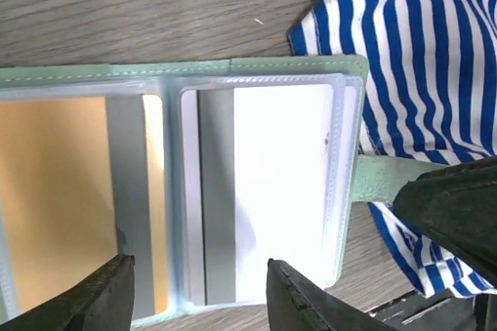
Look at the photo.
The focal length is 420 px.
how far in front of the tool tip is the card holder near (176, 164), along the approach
1 inch
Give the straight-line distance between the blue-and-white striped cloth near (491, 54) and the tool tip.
6 inches
